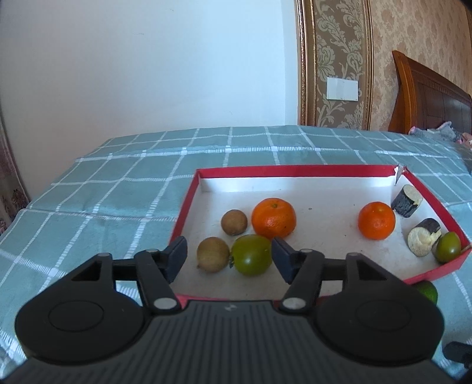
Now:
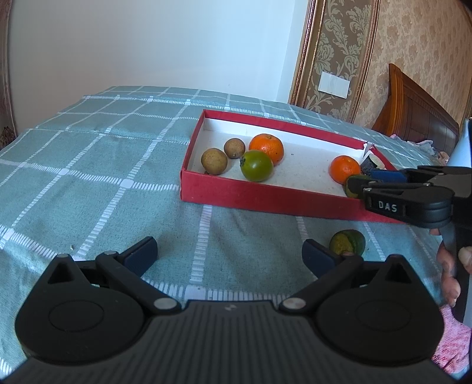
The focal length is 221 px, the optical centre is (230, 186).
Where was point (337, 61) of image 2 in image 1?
[340, 62]
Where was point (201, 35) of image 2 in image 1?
[190, 65]
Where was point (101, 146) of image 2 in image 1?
[88, 234]
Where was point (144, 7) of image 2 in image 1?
[124, 48]
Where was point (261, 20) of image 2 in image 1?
[250, 35]
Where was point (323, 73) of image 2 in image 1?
[328, 79]
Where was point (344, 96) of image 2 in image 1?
[355, 98]
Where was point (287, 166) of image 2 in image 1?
[303, 229]
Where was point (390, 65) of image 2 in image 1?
[393, 52]
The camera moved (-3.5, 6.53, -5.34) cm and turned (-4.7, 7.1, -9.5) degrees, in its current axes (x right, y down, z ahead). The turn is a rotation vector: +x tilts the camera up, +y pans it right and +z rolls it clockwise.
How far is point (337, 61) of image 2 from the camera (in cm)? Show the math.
Match in image 1: (340, 62)
Lens distortion: too large to triangulate
Estimated depth: about 75.9 cm
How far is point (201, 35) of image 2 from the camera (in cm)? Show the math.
Match in image 1: (190, 65)
Lens distortion: too large to triangulate
Estimated depth: about 67.6 cm
